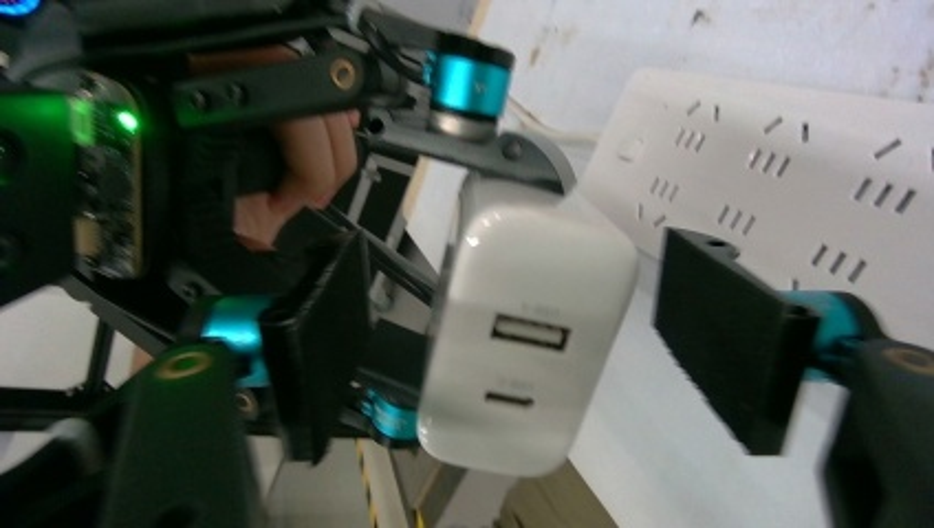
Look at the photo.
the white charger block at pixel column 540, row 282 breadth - 0.9 inches
